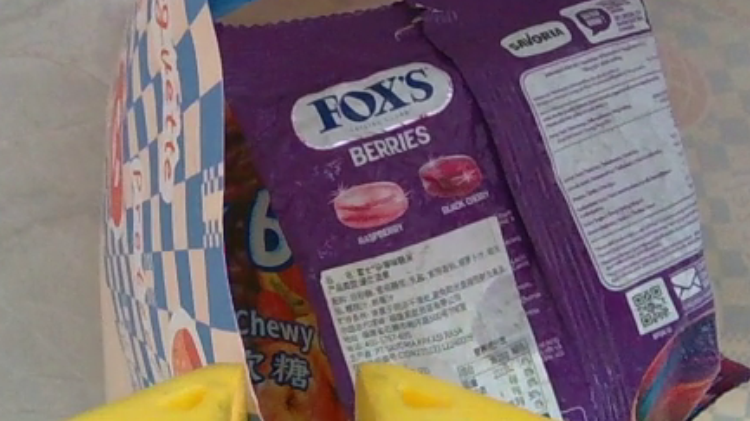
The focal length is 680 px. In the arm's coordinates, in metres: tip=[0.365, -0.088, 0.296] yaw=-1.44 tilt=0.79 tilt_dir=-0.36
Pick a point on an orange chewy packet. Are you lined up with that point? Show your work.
Orange chewy packet: at (290, 366)
Where the gripper would land, going straight down: (63, 325)
Gap right in the picture: about 0.056 m
Gap up in the picture: about -0.008 m
Picture right, in the arm's axes = (cos(yaw), sin(yaw)) = (cos(-1.44), sin(-1.44)) = (0.130, -0.991)
Picture up, in the arm's axes = (-sin(yaw), cos(yaw)) = (0.991, 0.130)
Move = gap right * picture right + gap up * picture up = 0.056 * (0.130, -0.991) + (-0.008) * (0.991, 0.130) = (-0.001, -0.057) m
Goal = tip + move = (0.365, -0.088) + (-0.001, -0.057) = (0.364, -0.145) m
Distance to move = sqrt((-0.001)^2 + (-0.057)^2) = 0.057 m
Lined up (within 0.02 m)? 0.057 >= 0.02, so no
